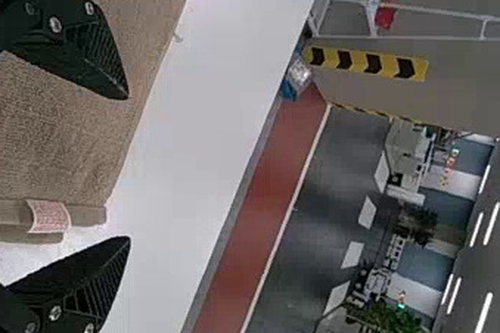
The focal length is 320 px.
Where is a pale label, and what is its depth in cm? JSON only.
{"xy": [49, 217], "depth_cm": 20.8}
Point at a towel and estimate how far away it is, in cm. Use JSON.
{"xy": [67, 130], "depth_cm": 21.6}
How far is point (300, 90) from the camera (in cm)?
207.7
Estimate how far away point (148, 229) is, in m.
0.32
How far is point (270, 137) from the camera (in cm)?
220.2
